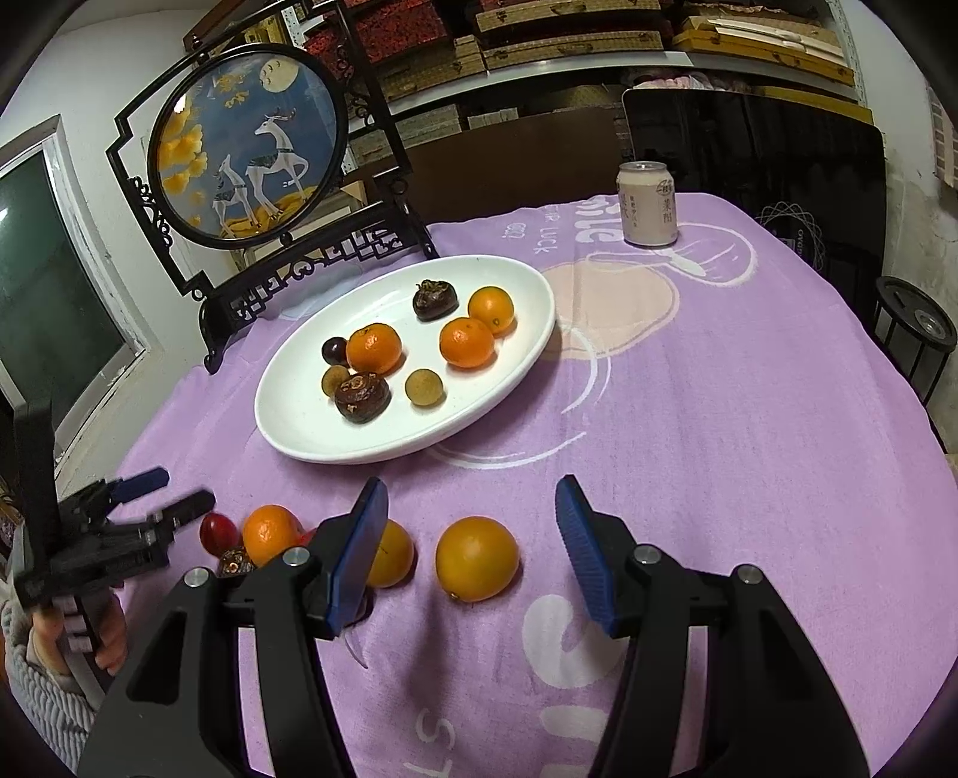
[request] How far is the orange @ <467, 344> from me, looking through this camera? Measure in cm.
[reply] 24.8cm
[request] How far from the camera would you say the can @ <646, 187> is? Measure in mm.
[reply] 302mm
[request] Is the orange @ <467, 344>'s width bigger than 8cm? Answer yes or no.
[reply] no
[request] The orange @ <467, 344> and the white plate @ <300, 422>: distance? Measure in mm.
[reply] 147mm
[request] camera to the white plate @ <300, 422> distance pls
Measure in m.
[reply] 0.270m
